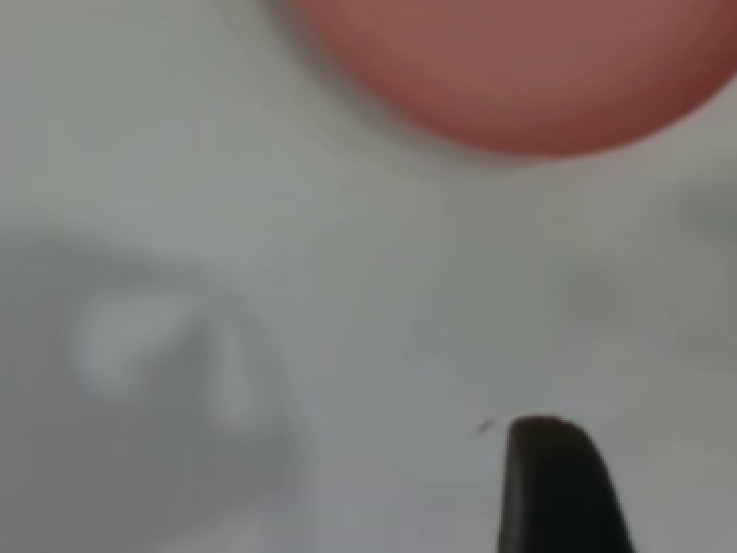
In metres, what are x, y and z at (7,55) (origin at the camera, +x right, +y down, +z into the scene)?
(-0.117, -0.072, 0.393)

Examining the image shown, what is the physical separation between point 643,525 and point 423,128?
0.162m

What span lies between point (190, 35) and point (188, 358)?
0.355 ft

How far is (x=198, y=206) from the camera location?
40.9cm

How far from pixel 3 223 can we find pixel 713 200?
0.251 meters

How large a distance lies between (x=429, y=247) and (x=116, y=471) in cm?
13.0

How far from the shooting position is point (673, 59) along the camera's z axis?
1.461 ft

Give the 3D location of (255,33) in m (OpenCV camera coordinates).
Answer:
(-0.038, -0.083, 0.415)

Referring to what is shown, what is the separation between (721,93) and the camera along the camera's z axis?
1.500 ft

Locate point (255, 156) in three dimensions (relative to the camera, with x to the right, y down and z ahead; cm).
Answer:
(-3.8, -4.1, 41.4)

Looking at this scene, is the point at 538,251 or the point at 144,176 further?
the point at 538,251

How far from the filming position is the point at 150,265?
40.5 cm

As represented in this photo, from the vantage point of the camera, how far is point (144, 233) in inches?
15.92

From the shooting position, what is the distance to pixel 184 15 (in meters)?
0.409

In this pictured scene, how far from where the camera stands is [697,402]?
18.00 inches

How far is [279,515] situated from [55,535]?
0.240 ft

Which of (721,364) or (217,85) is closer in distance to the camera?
(217,85)

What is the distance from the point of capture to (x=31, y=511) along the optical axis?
0.393 metres

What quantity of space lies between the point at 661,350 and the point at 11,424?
8.98 inches

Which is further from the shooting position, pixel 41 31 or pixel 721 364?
pixel 721 364

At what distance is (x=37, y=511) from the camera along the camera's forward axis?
394 mm
